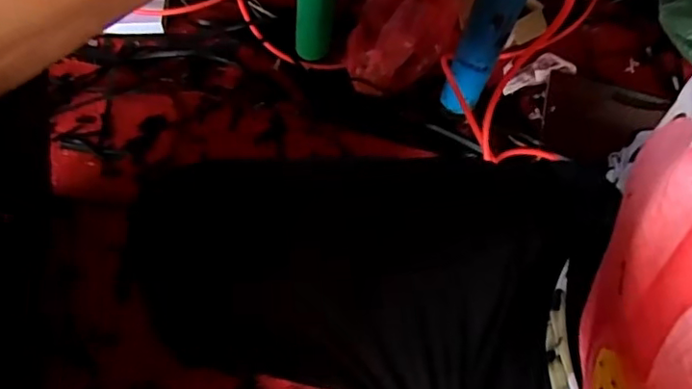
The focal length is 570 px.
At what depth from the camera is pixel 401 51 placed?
91.5cm

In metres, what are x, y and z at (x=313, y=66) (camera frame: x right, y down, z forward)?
(-0.057, -0.220, 0.967)

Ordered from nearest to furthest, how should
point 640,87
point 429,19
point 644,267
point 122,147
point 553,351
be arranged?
1. point 644,267
2. point 553,351
3. point 122,147
4. point 429,19
5. point 640,87

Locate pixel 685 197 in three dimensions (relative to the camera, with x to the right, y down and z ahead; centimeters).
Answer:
(10.8, 0.1, 19.2)

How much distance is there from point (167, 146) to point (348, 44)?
34.1 cm

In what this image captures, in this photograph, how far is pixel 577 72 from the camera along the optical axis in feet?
3.35

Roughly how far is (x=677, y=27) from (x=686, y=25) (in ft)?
0.05

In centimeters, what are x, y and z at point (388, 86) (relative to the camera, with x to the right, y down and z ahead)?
(6.8, -17.8, 93.2)

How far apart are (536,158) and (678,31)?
41.4 cm

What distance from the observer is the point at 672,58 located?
1069 mm

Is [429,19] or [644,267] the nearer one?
[644,267]

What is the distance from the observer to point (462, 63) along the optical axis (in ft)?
2.79

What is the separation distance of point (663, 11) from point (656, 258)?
1.08m

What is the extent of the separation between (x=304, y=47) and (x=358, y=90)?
120 millimetres

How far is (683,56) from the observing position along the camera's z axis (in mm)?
1070

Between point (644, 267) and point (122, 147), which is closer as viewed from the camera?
point (644, 267)

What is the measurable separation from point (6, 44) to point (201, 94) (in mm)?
770

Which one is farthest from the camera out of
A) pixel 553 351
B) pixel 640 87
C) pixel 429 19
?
pixel 640 87

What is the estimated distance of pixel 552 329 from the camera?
0.30 meters

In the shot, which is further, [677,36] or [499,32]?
[677,36]

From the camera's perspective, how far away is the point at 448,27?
94.0cm

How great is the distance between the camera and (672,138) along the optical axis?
212mm

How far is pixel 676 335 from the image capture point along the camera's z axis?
0.630 ft
